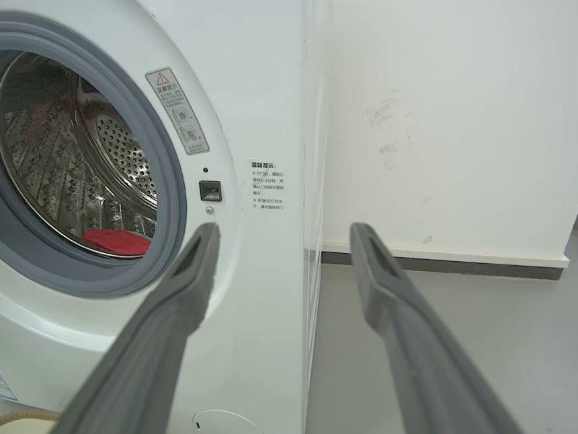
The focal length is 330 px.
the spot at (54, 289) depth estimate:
45.9 centimeters
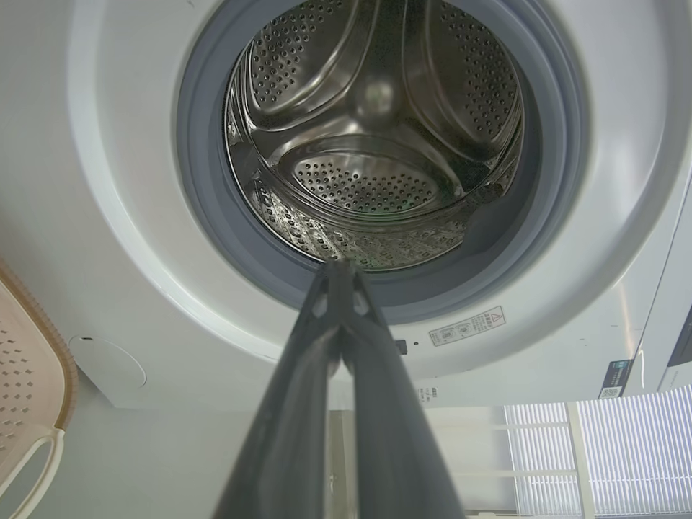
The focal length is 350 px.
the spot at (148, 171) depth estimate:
33.5 centimeters
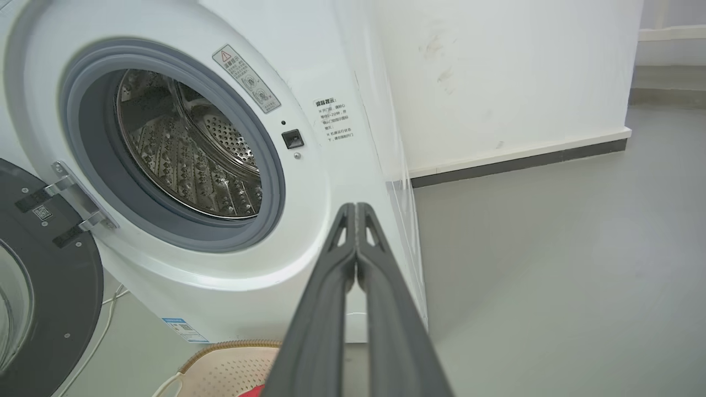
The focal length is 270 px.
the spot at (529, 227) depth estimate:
72.3 centimeters
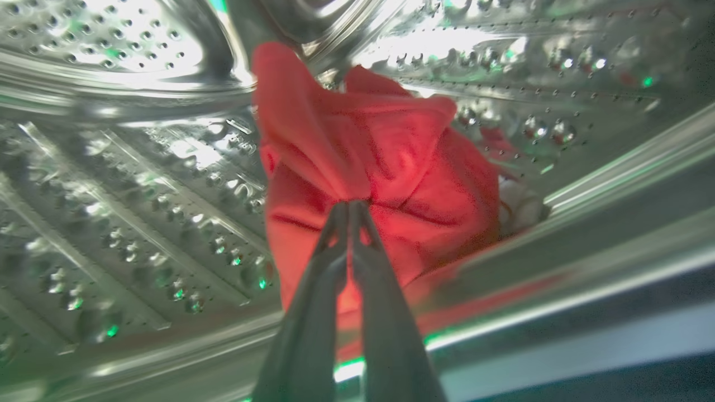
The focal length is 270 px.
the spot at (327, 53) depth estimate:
31.9 centimeters
